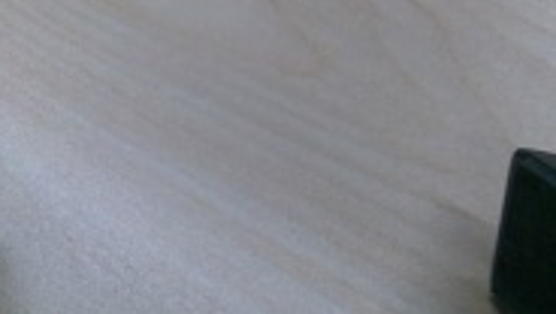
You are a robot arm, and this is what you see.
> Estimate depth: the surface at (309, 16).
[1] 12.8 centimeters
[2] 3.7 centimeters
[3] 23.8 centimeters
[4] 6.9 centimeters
1
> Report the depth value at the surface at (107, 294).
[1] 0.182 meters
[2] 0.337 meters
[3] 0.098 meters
3
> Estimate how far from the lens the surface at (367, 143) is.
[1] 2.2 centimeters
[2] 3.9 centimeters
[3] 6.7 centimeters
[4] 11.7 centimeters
4
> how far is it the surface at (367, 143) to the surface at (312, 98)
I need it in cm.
1.3 centimeters
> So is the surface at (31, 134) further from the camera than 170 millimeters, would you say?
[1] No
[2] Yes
1
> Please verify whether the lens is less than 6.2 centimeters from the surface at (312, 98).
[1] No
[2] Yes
1
